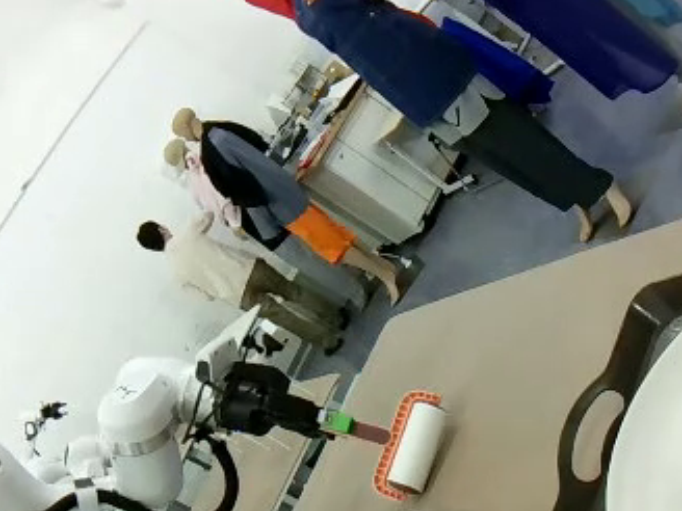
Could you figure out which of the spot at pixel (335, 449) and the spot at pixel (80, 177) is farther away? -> The spot at pixel (80, 177)
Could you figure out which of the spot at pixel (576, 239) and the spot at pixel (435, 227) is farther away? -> The spot at pixel (435, 227)
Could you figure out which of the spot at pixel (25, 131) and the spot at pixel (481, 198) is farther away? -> The spot at pixel (25, 131)
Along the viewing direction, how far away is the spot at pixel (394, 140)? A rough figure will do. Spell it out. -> Fifteen feet
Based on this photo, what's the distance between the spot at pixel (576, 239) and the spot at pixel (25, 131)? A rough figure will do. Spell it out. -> Twelve feet
